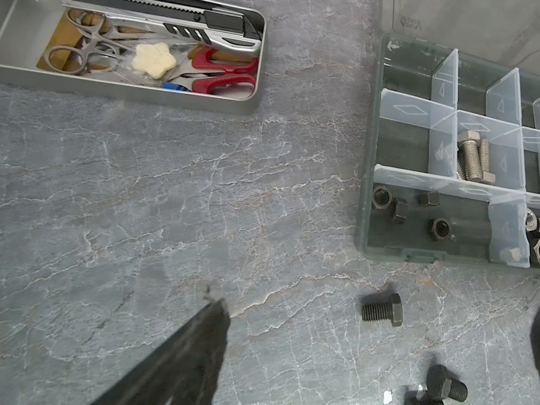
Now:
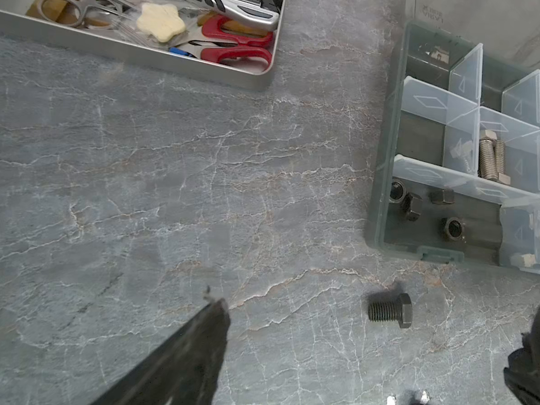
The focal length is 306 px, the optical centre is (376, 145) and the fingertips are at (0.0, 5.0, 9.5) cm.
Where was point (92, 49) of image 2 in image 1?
[94, 91]
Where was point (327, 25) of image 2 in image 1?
[310, 45]
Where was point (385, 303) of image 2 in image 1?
[377, 304]
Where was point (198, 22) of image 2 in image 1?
[189, 55]
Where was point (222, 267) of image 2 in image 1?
[222, 280]
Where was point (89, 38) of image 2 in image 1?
[91, 83]
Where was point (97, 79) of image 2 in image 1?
[101, 117]
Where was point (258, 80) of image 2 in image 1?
[245, 105]
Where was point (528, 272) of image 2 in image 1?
[516, 266]
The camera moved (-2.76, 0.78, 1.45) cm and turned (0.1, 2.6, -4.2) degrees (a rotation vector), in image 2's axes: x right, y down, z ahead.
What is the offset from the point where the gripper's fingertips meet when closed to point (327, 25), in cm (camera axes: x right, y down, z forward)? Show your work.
In image 1: (310, 45)
Lens distortion: small
Without the rotation = (310, 45) rotated by (-0.1, -2.6, 4.2) degrees = (303, 39)
Shift in x = 303 - 327 = -24 px
Pixels from centre = 303 - 376 = -73 px
Depth = (focal length × move right - pixels from centre × move ahead) / shift = (306 × (-2.76) - (-73) × 1.45) / (-24) = (-844.56 - (-105.85)) / (-24) = -738.71 / (-24) = 30.8 cm
Right of the camera ≈ -4.9 cm
Down from the camera ≈ -11.3 cm
From the fingertips = (right, down, depth) - fingertips = (-4.9, -11.3, 30.8) - (0.0, 5.0, 9.5) = (-4.9, -16.3, 21.3) cm
If I closed now, would that point be between the fingertips? no
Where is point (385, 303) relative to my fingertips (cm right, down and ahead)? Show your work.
In image 1: (377, 304)
Lens distortion: small
Without the rotation = (377, 304) rotated by (-0.1, -2.6, 4.2) degrees = (351, 304)
Shift in x = 351 - 385 = -34 px
Pixels from centre = 351 - 376 = -25 px
Depth = (focal length × move right - pixels from centre × move ahead) / shift = (306 × (-2.76) - (-25) × 1.45) / (-34) = (-844.56 - (-36.25)) / (-34) = -808.31 / (-34) = 23.8 cm
Right of the camera ≈ 0.7 cm
Down from the camera ≈ 11.6 cm
From the fingertips = (right, down, depth) - fingertips = (0.7, 11.6, 23.8) - (0.0, 5.0, 9.5) = (0.7, 6.6, 14.3) cm
If I closed now, would that point be between the fingertips? no
